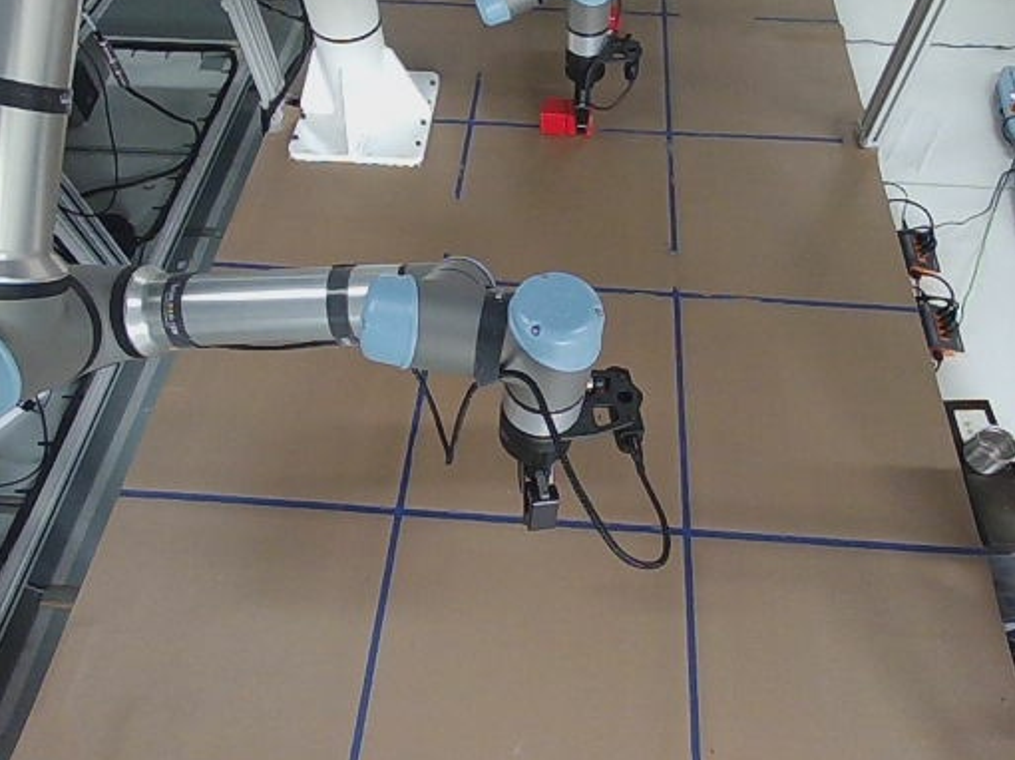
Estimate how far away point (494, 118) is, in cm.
149.1
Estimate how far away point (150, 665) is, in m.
0.914
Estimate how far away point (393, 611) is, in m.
0.950
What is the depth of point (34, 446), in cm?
186.3
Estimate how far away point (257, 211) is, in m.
1.344
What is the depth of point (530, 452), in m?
0.693
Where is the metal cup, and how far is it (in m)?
(988, 450), 1.087 m
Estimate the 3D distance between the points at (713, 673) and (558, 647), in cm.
19.4
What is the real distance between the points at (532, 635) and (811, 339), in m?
0.633
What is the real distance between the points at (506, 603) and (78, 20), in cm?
78.6
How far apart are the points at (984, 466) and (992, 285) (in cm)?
44.3
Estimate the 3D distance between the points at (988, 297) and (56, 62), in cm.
145.2
